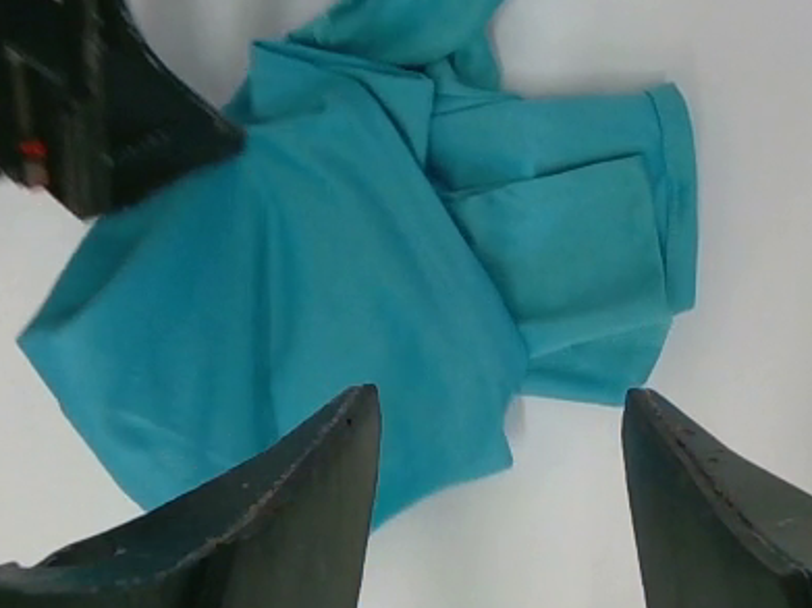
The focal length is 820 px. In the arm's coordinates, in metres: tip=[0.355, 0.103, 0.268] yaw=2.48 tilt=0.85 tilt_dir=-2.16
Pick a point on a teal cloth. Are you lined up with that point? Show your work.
Teal cloth: pixel (428, 235)
Spot straight below the gripper: (548, 328)
Offset right in the picture ≈ -0.052 m
Offset up in the picture ≈ 0.042 m
Picture right, in the arm's axes = (cos(yaw), sin(yaw)) = (cos(2.48), sin(2.48)) = (-0.789, 0.614)
Picture up, in the arm's axes = (-sin(yaw), cos(yaw)) = (-0.614, -0.789)
Move = offset right × picture right + offset up × picture up = -0.052 × (-0.789, 0.614) + 0.042 × (-0.614, -0.789) = (0.015, -0.065) m
Target = tip + move = (0.355, 0.103) + (0.015, -0.065) = (0.370, 0.038) m
Distance to move = √(0.015² + (-0.065)²) = 0.067 m
Lined up (within 0.02 m)? 0.067 ≥ 0.02, so no
